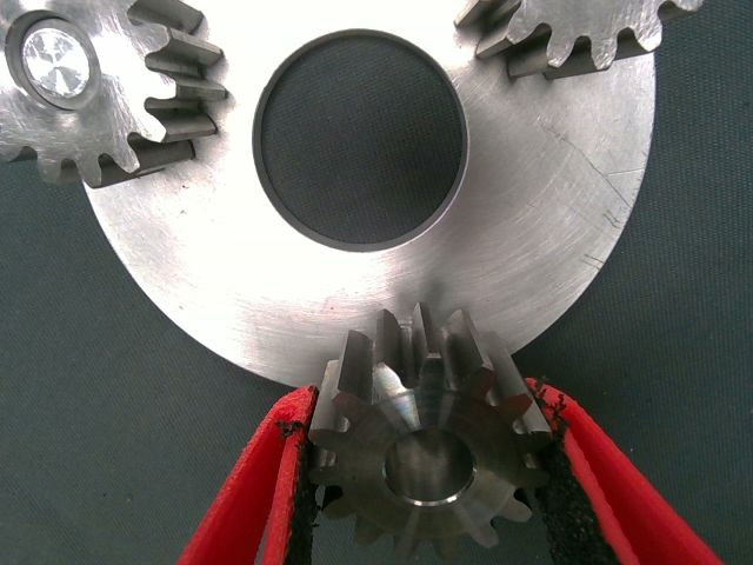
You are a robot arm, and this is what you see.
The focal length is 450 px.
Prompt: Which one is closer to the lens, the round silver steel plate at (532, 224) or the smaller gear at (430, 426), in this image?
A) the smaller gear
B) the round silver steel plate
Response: A) the smaller gear

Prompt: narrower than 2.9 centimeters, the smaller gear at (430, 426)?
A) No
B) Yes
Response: A) No

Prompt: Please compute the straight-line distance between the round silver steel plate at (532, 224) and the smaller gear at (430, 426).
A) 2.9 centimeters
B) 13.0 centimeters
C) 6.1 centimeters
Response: C) 6.1 centimeters

